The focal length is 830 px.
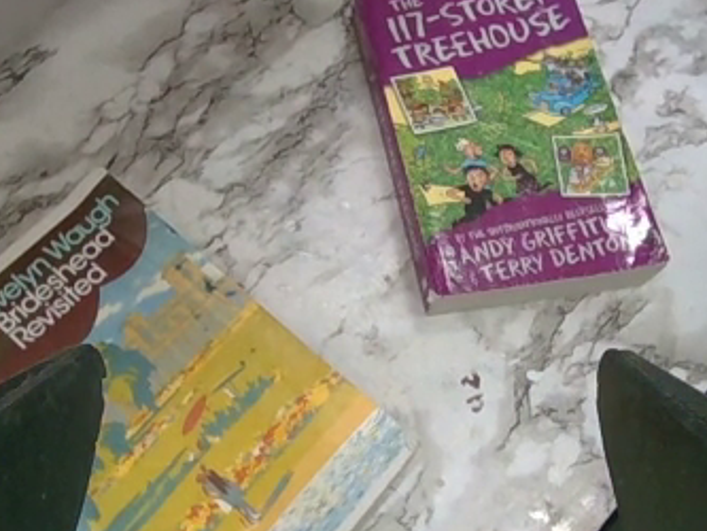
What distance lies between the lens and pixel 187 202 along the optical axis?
0.433m

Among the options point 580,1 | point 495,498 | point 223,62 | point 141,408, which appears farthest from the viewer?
point 580,1

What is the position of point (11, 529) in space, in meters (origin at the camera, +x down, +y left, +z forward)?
(0.036, 0.047, 0.115)

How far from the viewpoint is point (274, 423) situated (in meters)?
0.366

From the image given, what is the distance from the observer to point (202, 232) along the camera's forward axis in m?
0.428

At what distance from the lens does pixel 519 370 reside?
0.426 meters

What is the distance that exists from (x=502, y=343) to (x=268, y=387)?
0.130 m

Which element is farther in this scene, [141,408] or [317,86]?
[317,86]

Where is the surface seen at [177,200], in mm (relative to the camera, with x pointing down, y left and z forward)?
(-33, 90, 433)

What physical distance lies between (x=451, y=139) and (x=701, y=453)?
1.187ft

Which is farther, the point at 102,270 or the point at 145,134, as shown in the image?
the point at 145,134

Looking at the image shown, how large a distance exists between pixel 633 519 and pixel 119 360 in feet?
0.922

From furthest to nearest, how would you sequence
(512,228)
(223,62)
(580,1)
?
(580,1) → (223,62) → (512,228)

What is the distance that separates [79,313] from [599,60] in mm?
317

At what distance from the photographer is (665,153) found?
504 millimetres

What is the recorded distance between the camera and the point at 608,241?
0.435 metres

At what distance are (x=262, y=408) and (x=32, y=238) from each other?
130mm

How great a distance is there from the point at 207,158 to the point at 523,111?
17.6cm

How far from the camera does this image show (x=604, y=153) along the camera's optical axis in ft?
1.492

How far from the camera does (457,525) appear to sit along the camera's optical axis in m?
0.387

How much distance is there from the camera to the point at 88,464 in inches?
5.64

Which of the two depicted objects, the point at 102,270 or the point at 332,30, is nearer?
the point at 102,270

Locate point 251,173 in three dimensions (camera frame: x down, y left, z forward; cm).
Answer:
(-4.9, 5.4, 44.7)
